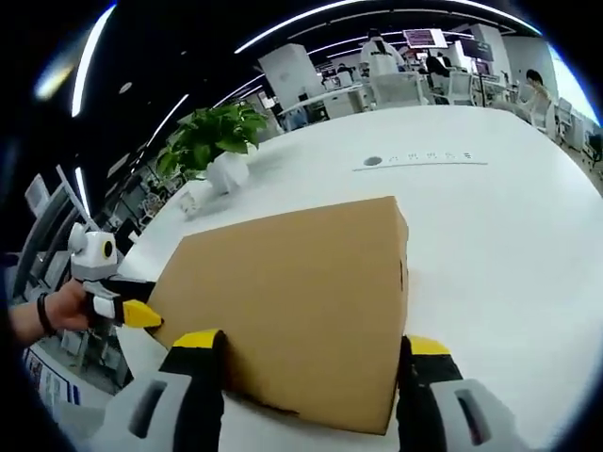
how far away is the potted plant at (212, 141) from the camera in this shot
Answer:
I'd say 0.464 metres.
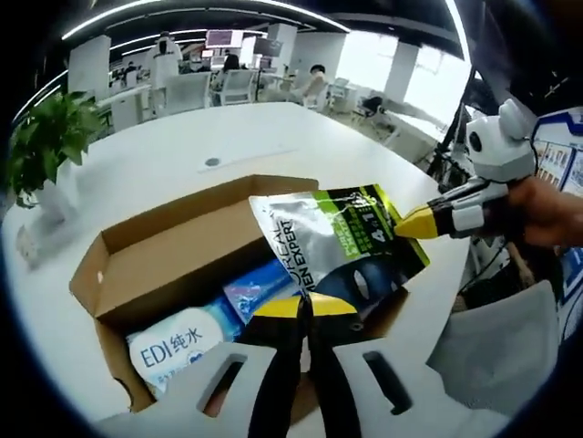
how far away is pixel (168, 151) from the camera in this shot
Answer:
I'd say 0.455 metres.
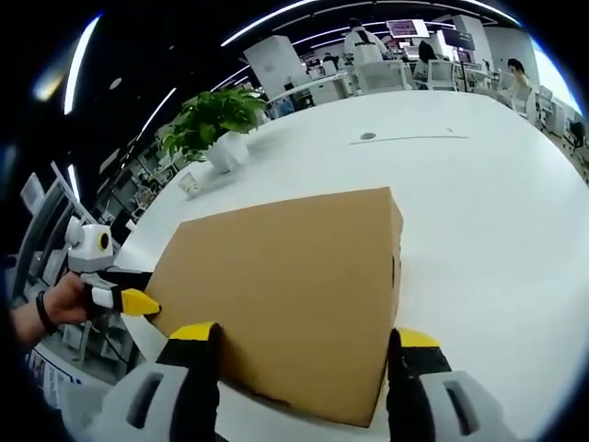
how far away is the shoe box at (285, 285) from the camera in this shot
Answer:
I'd say 0.113 metres.
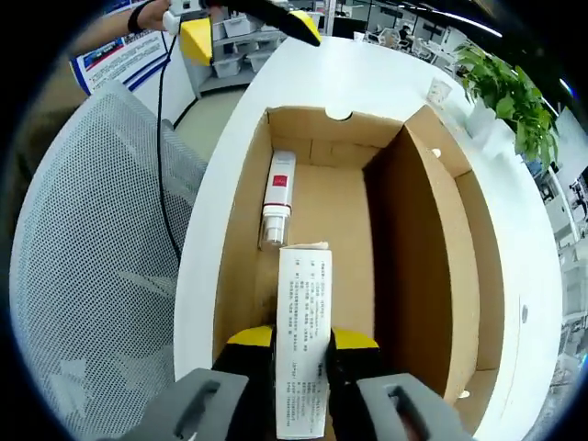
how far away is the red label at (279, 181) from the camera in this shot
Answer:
I'd say 0.200 metres.
